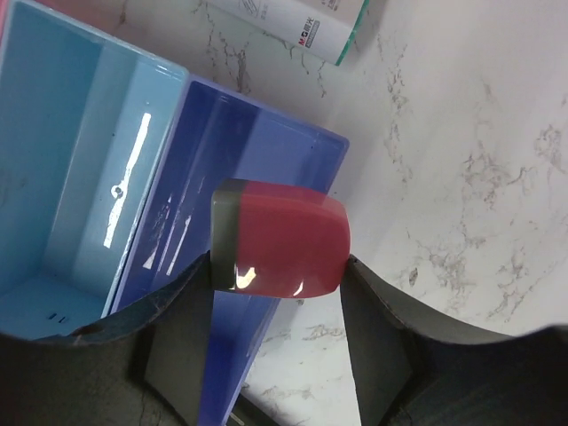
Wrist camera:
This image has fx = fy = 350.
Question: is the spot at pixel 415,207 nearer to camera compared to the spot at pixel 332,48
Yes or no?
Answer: No

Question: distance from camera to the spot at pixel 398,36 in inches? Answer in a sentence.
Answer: From the viewpoint of this photo, the spot at pixel 398,36 is 8.1 in away.

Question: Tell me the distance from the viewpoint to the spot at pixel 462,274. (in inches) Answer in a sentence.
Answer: The spot at pixel 462,274 is at a depth of 9.5 in.

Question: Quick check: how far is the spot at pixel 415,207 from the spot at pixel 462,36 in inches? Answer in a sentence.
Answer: From the spot at pixel 415,207 to the spot at pixel 462,36 it is 4.2 in.

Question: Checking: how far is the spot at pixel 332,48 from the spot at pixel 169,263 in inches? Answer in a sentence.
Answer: The distance from the spot at pixel 332,48 to the spot at pixel 169,263 is 6.6 in.

